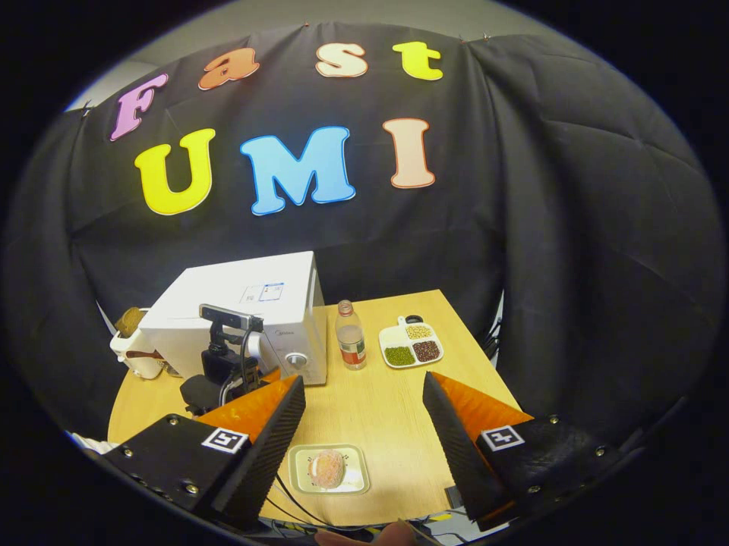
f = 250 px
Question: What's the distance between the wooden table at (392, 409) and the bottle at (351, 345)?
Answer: around 187 millimetres

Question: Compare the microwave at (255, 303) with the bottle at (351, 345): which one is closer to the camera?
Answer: the microwave

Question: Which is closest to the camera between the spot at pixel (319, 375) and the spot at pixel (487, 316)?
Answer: the spot at pixel (319, 375)

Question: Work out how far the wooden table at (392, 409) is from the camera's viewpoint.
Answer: around 438 millimetres

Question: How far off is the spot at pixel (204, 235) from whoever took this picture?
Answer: around 693 millimetres

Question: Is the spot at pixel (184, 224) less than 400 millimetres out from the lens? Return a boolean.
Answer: false

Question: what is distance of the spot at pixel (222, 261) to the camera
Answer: around 752 millimetres

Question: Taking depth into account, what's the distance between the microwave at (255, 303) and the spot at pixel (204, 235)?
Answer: around 481 millimetres

